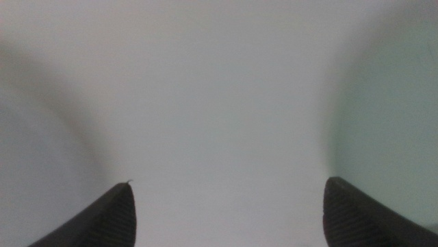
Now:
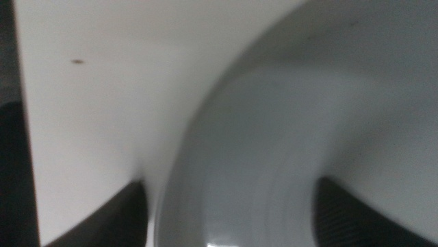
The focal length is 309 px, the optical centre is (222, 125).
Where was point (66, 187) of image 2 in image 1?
out of view
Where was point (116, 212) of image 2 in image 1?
on the gripper
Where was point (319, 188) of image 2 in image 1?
on the gripper
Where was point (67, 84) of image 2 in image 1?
out of view
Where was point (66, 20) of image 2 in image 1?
out of view
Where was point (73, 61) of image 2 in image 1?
out of view
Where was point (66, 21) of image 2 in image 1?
out of view
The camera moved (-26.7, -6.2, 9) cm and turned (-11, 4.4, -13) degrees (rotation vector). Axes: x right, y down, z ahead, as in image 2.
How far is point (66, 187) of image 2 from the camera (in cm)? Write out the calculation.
Match in image 1: out of view, so can't triangulate
Depth ~ 12.2 cm
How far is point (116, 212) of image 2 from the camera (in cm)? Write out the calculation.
Match in image 1: it moves with the camera, so can't triangulate
Depth ~ 9.2 cm
